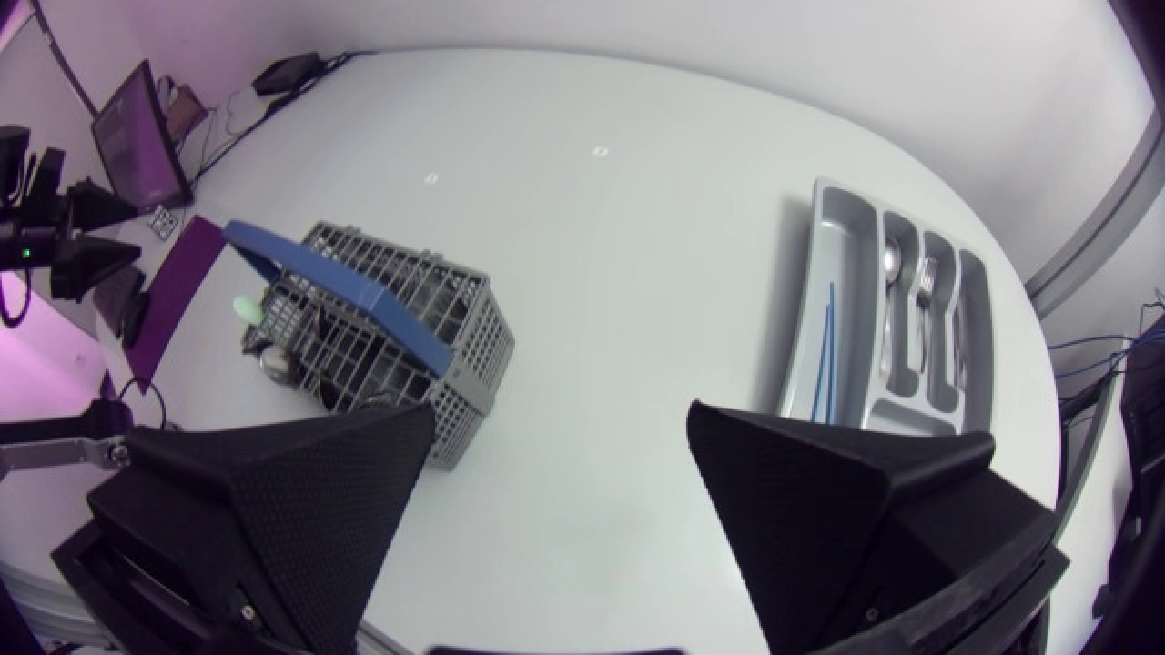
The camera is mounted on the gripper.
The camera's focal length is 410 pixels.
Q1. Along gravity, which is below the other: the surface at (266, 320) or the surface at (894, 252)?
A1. The surface at (894, 252).

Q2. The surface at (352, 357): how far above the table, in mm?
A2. 117 millimeters.

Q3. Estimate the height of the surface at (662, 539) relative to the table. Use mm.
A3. 0 millimeters.

